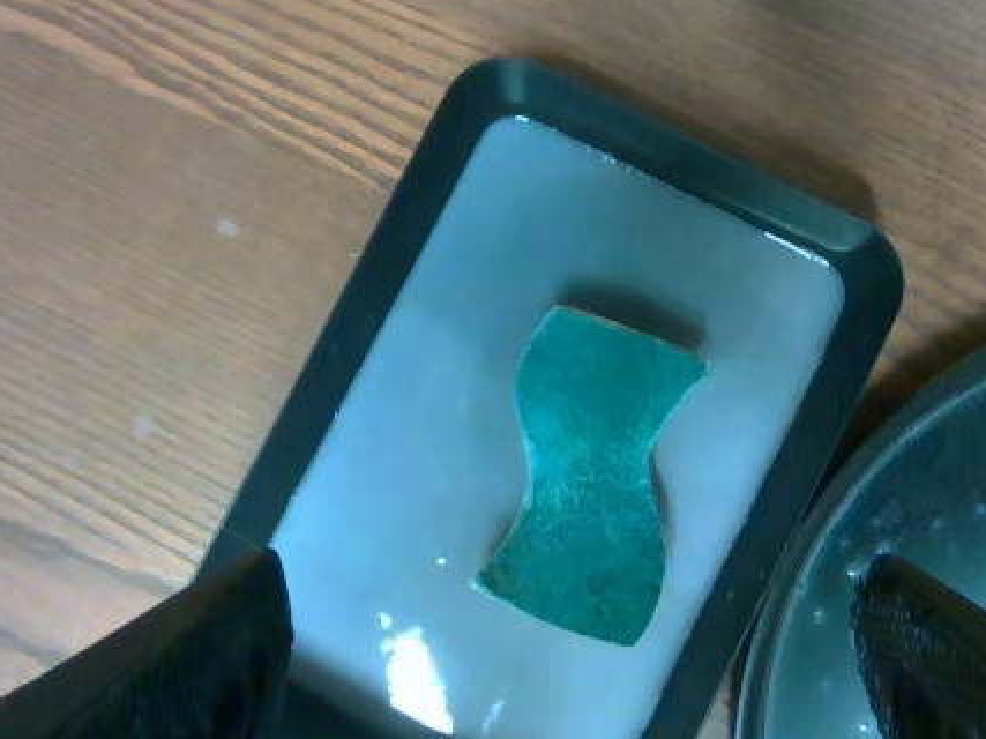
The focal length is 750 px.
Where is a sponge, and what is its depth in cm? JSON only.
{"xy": [576, 569], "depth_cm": 27.4}
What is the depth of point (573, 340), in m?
0.281
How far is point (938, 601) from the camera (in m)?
0.080
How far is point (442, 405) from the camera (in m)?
0.311
